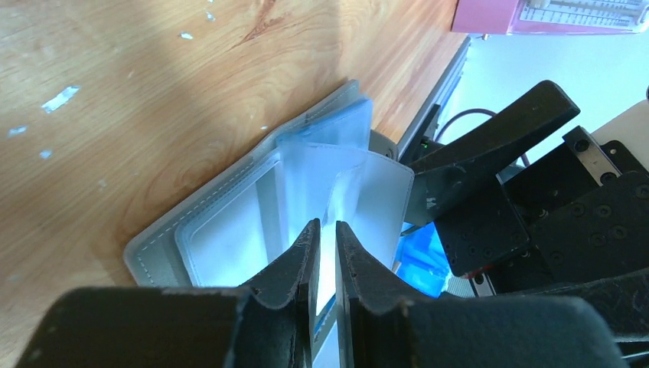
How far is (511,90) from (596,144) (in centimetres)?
58.1

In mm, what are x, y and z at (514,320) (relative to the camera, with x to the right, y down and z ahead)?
(18, 13, 32)

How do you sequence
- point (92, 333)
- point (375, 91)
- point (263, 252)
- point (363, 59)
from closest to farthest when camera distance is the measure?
point (92, 333), point (263, 252), point (363, 59), point (375, 91)

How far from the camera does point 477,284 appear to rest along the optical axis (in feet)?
0.61

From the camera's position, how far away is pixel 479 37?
0.62 meters

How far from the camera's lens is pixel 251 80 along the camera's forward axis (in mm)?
129

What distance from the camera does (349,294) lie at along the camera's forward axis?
0.233 feet

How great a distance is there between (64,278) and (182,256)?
0.112 feet

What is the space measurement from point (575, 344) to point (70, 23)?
0.10 meters

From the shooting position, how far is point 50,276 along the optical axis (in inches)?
3.40

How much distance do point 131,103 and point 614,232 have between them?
0.556 ft

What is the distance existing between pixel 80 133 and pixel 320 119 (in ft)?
0.35

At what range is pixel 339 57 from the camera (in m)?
0.18

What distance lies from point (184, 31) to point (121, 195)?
5.2cm

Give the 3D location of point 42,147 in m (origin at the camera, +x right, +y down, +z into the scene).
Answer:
(-0.066, -0.009, 0.075)

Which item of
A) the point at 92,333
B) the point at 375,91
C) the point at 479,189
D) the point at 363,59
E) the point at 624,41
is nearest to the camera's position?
the point at 92,333

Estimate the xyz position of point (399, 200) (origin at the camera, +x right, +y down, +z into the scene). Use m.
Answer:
(0.033, 0.006, 0.157)

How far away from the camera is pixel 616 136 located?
151mm

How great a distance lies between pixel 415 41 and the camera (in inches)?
11.93

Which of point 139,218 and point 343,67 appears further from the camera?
point 343,67

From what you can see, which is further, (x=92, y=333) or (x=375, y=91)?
(x=375, y=91)

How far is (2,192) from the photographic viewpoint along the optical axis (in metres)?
0.07

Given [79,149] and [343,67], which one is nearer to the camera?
[79,149]
